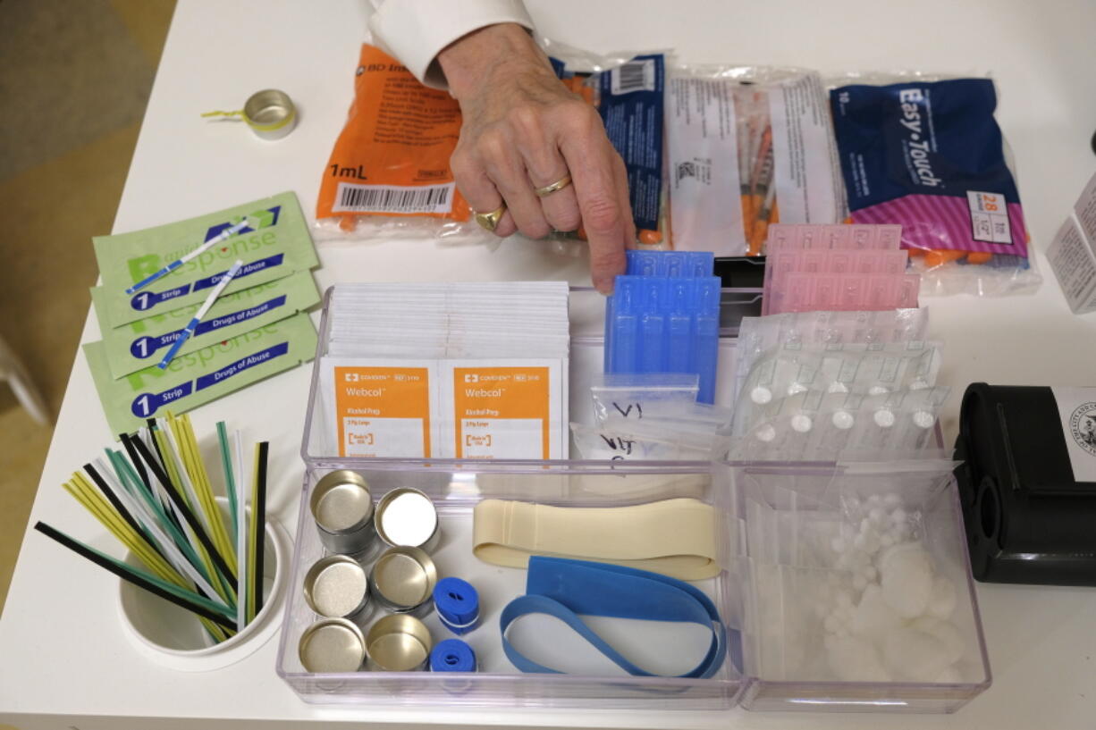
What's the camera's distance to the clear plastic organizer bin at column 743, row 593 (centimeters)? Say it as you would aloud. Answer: sixty-four centimetres
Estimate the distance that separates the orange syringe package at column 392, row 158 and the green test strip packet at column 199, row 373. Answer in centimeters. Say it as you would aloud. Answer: seventeen centimetres
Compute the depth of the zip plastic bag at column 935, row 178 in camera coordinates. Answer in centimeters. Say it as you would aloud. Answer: seventy-nine centimetres
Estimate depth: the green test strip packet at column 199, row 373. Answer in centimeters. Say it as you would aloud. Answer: seventy-five centimetres
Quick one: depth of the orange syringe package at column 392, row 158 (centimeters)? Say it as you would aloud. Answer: eighty-one centimetres
